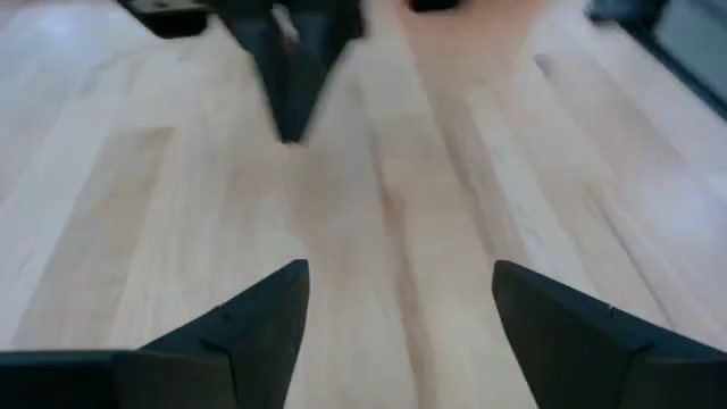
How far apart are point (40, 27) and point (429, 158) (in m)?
0.427

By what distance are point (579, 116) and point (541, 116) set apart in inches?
1.02

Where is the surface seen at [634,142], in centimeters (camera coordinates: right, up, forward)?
(17.1, 4.2, 23.3)

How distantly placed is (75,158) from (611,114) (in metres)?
0.369

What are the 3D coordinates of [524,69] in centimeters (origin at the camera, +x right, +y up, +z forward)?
(12.4, 10.9, 28.8)

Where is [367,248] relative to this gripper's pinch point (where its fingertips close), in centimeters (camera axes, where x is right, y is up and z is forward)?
(-1.0, -0.2, 8.4)

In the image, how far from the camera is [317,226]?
0.204 meters

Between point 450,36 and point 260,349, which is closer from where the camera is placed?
point 260,349

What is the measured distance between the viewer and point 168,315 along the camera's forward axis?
0.176 m

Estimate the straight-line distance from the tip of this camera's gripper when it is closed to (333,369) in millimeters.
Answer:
73

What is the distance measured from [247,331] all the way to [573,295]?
0.225ft

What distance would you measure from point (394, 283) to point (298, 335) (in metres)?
0.091

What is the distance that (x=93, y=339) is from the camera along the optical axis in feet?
0.558

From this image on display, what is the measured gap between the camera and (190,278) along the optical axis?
18.7 cm

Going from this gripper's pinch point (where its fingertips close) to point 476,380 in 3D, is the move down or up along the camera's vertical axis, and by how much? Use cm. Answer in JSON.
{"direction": "down", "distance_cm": 5.2}

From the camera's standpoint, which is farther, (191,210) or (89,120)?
(89,120)

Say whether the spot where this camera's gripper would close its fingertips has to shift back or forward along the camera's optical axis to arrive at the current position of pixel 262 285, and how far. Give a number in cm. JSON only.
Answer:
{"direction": "back", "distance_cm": 2.3}

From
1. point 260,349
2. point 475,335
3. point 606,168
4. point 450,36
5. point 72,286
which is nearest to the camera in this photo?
point 260,349

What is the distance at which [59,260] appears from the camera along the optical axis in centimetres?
19.8

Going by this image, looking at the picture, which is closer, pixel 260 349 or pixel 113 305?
pixel 260 349

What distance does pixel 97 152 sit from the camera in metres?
0.251

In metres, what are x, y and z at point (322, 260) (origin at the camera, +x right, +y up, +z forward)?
(-0.023, -0.027, 0.190)

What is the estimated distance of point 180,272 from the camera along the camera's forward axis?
19.0cm

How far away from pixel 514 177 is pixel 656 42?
8.41 inches

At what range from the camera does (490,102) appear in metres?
0.265

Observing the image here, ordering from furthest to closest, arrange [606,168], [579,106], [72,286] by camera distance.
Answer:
[579,106] → [606,168] → [72,286]

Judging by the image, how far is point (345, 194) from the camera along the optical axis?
0.217m
